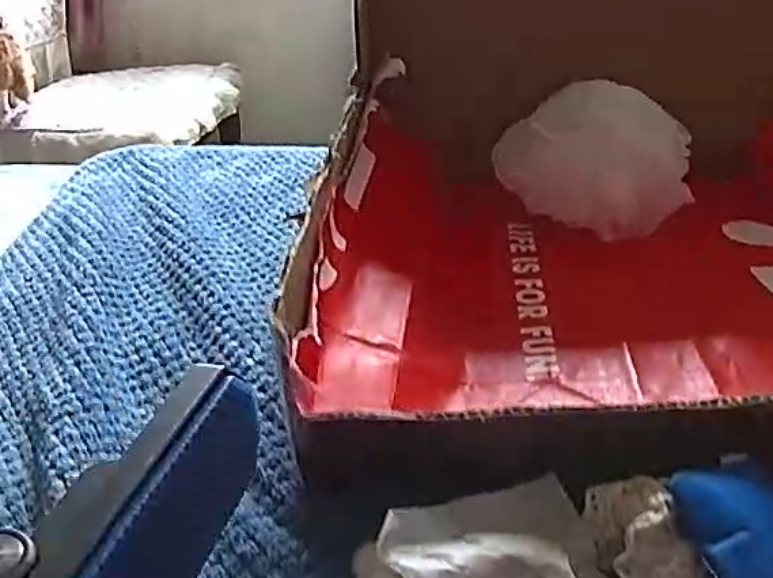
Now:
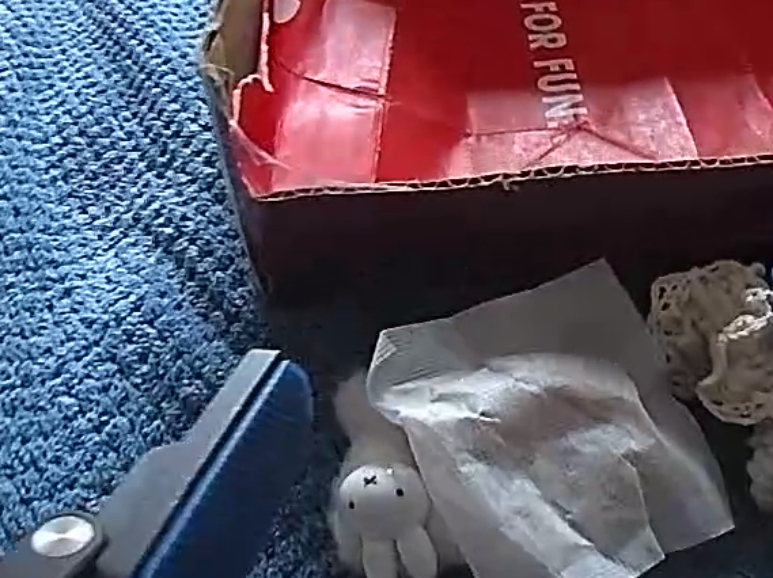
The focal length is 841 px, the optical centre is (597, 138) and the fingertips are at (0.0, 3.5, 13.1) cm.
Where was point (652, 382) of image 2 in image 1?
[583, 559]
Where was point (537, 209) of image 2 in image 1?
[509, 436]
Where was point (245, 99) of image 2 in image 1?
[301, 348]
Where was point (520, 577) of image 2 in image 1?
out of view
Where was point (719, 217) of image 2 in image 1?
[649, 445]
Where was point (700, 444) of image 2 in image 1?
out of view
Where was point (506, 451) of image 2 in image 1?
out of view
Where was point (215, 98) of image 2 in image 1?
[278, 345]
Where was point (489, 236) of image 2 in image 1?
[473, 454]
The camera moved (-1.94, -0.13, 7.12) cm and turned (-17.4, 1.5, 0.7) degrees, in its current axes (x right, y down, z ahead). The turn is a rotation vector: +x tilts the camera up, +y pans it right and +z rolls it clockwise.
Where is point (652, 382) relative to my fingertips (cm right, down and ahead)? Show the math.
Same point in image 1: (583, 559)
Lens distortion: too large to triangulate
Depth ≈ 15.7 cm
Right of the camera ≈ 1.1 cm
Down from the camera ≈ 4.7 cm
From the fingertips = (right, down, depth) - fingertips = (1.1, 4.7, 15.7) - (0.0, 3.5, 13.1) = (1.1, 1.2, 2.6) cm
Between the fingers? no
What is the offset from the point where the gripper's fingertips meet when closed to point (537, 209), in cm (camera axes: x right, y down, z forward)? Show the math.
Same point in image 1: (509, 436)
Lens distortion: too large to triangulate
Depth ≈ 17.0 cm
Right of the camera = (x - centre x) × depth / focal length = (537 - 597) × 17.0 / 841 = -1.2 cm
Down from the camera = (y - centre y) × depth / focal length = (209 - 138) × 17.0 / 841 = 1.4 cm
From the fingertips = (right, down, depth) - fingertips = (-1.2, 1.4, 17.0) - (0.0, 3.5, 13.1) = (-1.2, -2.1, 3.9) cm
Between the fingers? no
